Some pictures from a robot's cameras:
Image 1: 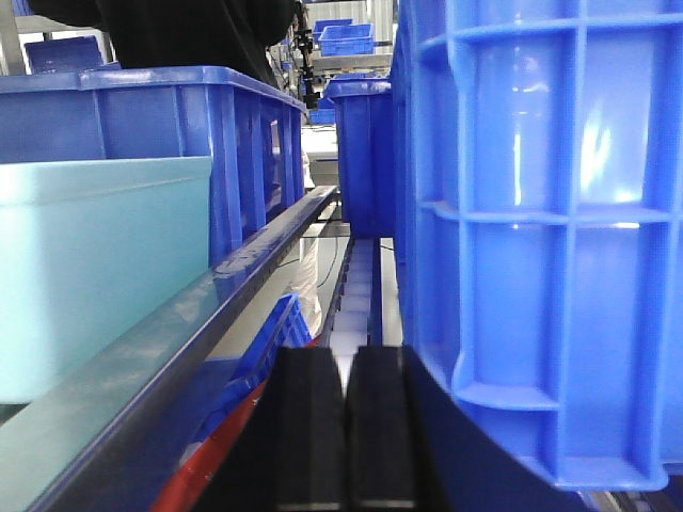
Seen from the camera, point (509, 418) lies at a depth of 19.2 cm.
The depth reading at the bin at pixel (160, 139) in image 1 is 43.2 cm.
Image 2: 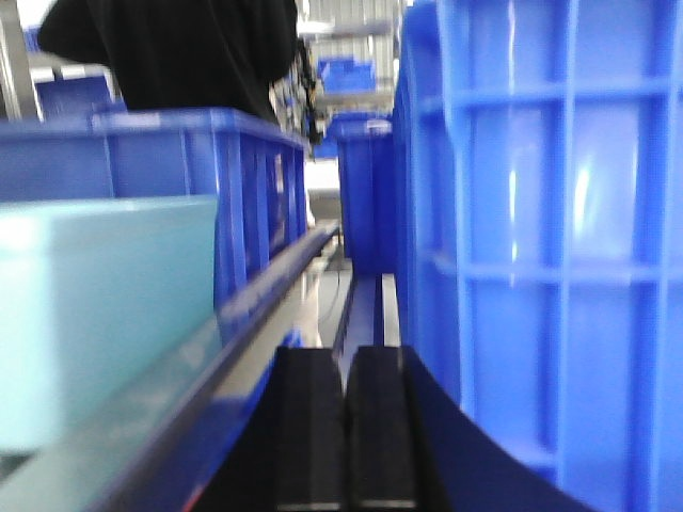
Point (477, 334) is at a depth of 18.5 cm.
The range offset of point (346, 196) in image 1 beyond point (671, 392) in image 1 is 44.1 cm.
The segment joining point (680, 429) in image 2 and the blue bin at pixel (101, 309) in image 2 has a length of 25.0 cm.
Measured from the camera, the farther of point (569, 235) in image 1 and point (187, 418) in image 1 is point (187, 418) in image 1.
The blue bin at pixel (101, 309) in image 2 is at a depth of 26.9 cm.
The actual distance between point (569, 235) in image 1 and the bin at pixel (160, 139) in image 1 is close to 35.1 cm.
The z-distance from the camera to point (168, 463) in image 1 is 25.2 cm.
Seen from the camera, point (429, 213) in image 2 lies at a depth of 20.6 cm.
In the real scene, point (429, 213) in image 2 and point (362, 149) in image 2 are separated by 44.5 cm, point to point.
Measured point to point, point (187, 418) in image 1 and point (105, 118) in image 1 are 27.0 cm apart.
